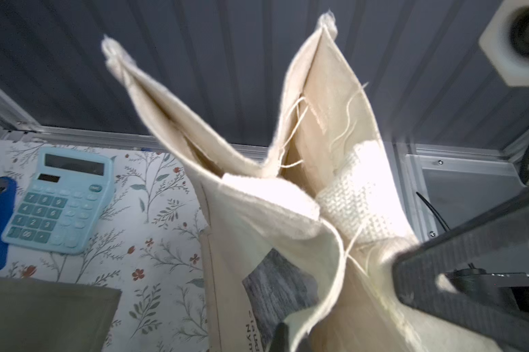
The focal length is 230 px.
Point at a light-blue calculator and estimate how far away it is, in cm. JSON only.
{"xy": [69, 194], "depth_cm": 35.6}
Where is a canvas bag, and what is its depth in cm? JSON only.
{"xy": [340, 181], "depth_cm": 9.7}
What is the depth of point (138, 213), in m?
0.375
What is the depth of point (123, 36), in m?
0.323
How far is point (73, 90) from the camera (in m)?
0.404
